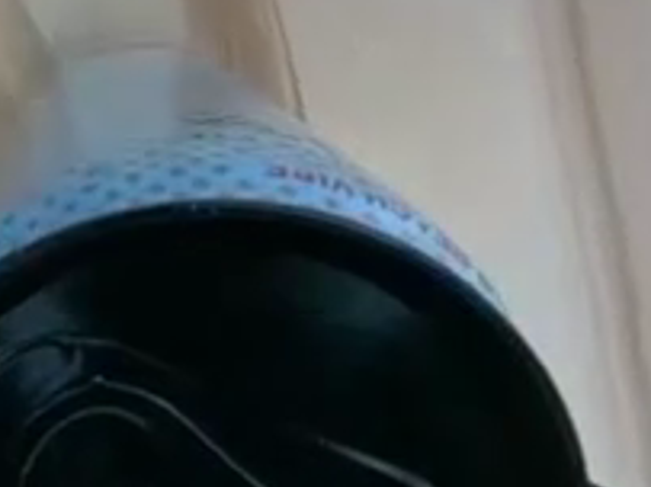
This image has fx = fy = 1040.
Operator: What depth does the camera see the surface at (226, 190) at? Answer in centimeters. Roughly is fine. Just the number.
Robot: 8
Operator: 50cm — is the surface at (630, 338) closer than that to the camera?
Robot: Yep.
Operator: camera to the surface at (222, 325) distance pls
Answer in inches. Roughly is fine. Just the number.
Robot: 3
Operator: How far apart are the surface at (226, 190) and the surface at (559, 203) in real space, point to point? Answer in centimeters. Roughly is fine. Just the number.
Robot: 16
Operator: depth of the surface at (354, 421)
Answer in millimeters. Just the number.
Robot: 83
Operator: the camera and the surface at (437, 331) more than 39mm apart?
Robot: Yep.
